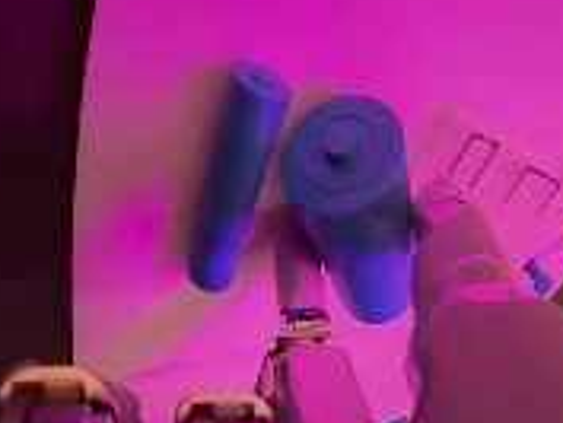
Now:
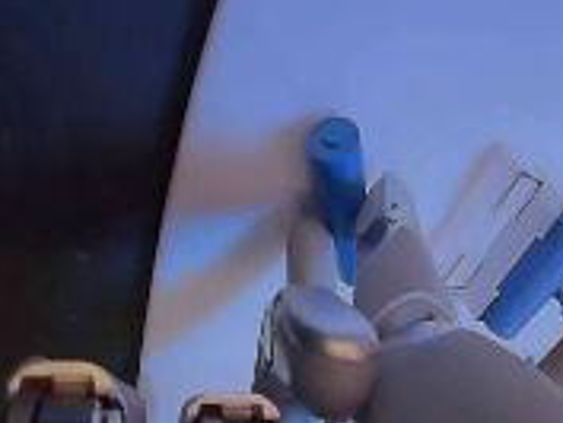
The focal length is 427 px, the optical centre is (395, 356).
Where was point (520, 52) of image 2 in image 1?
[465, 4]
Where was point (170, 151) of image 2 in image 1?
[85, 145]
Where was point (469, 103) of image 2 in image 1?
[412, 64]
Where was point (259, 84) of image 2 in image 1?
[172, 61]
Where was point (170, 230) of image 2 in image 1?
[94, 231]
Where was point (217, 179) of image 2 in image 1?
[139, 171]
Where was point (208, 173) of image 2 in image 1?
[127, 165]
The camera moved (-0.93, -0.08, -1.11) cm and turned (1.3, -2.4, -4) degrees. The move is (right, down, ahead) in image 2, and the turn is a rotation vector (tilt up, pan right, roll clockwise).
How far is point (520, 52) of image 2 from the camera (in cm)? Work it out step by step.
Match in image 1: (465, 4)
Lens distortion: too large to triangulate
Estimated depth ≈ 12.4 cm
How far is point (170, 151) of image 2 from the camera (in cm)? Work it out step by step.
Match in image 1: (85, 145)
Lens distortion: too large to triangulate
Estimated depth ≈ 9.6 cm
